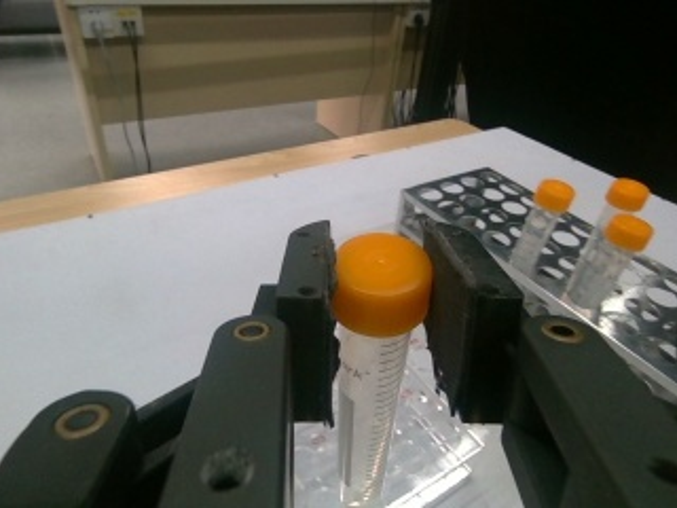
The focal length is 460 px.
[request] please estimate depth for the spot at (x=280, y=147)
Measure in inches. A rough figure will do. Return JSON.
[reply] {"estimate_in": 84}
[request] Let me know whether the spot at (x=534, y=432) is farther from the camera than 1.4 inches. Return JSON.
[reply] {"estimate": true}
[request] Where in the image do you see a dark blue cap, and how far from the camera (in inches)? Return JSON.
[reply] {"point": null, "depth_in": null}
